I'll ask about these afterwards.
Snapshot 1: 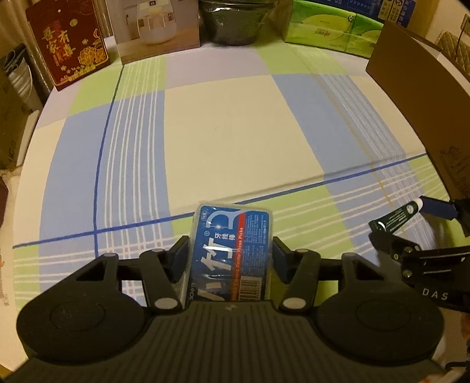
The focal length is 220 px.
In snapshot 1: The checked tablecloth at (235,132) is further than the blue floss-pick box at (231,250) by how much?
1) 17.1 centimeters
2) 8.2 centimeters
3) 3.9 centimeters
2
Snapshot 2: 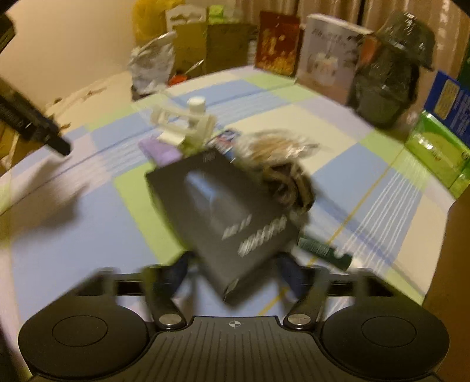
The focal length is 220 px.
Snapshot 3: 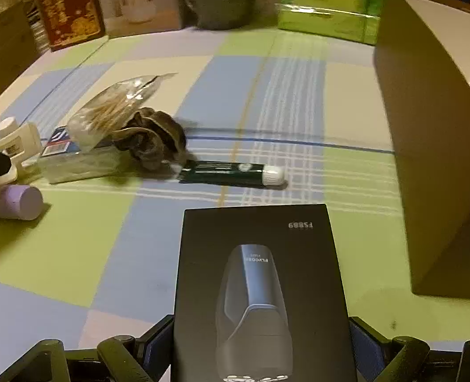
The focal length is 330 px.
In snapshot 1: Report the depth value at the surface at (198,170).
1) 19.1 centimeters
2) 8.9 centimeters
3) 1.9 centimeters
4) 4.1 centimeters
1
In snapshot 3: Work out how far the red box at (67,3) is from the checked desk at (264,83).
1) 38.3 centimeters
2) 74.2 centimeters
1
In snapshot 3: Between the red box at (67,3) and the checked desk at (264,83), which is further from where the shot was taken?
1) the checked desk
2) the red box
2
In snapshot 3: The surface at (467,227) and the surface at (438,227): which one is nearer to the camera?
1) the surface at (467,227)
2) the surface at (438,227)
1
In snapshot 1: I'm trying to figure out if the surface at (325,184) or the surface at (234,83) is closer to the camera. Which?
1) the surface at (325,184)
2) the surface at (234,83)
1
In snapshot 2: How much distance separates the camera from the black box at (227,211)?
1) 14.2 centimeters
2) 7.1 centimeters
1
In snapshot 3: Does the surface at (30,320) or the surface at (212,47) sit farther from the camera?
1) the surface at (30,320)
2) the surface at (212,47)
2
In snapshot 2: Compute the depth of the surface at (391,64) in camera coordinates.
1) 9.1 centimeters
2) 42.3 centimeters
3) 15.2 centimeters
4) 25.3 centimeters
4
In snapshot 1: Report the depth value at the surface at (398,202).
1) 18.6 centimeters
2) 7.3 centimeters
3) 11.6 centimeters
1
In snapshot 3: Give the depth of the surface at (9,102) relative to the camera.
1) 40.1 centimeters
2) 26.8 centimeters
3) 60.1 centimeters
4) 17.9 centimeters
1
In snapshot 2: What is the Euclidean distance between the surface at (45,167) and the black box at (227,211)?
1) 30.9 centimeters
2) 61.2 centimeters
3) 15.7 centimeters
1
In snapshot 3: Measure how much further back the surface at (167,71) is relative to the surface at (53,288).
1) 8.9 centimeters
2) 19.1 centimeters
2
